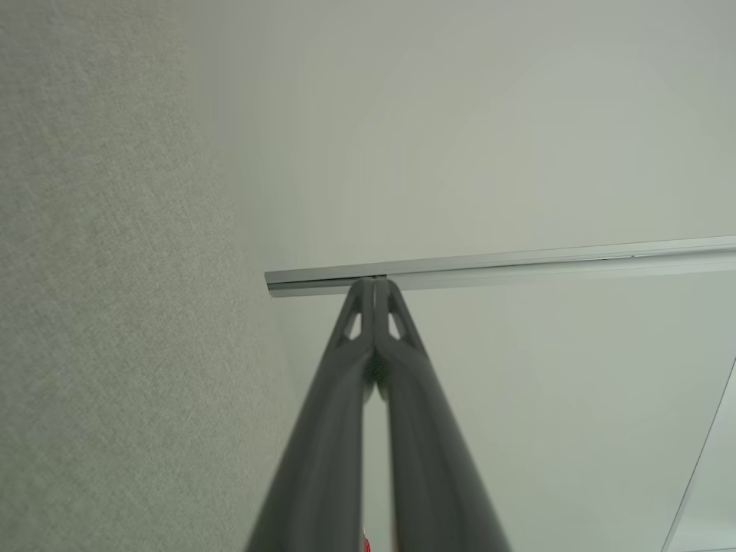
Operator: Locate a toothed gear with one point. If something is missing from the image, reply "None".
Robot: None
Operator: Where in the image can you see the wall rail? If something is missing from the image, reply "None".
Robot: (583, 256)
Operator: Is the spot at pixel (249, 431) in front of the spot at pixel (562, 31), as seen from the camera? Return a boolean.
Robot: true
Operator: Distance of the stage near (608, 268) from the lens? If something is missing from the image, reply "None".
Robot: None
